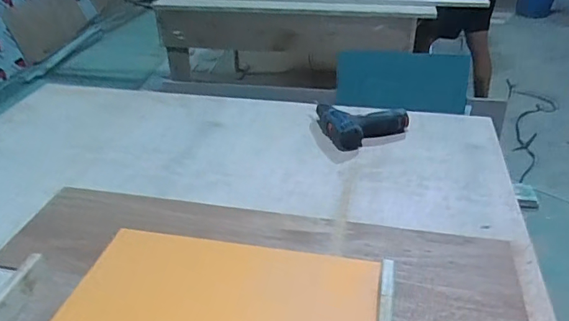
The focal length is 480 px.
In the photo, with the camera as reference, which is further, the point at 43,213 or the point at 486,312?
the point at 43,213

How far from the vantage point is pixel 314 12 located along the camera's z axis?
77.01 inches

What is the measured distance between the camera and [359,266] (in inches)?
28.66

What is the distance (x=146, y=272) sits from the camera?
69.9 centimetres

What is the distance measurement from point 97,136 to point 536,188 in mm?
1929

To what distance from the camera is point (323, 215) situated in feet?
2.819

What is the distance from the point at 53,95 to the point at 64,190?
50.2cm

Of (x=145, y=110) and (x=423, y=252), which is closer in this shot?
(x=423, y=252)

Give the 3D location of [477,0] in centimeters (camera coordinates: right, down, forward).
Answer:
(77.3, -63.7, 191.4)

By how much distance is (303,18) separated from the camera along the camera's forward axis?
1.991 m

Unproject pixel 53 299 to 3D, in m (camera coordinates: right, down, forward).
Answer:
(-0.338, 0.204, 0.703)

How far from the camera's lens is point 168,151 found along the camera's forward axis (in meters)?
1.050

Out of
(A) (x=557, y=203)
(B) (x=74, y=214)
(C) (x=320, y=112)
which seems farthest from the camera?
(A) (x=557, y=203)

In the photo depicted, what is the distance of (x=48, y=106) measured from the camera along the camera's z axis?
1266mm

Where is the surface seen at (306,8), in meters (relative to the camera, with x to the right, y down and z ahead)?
(0.090, -0.620, 1.956)

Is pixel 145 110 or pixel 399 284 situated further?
pixel 145 110

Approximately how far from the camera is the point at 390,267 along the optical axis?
2.238 ft

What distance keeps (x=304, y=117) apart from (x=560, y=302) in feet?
3.960

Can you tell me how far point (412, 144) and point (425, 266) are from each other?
0.373 metres

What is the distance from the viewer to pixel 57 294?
2.325 ft

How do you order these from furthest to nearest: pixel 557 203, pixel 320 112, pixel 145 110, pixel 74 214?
1. pixel 557 203
2. pixel 145 110
3. pixel 320 112
4. pixel 74 214

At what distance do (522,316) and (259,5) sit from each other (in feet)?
5.451

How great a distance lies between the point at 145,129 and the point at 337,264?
0.636 m
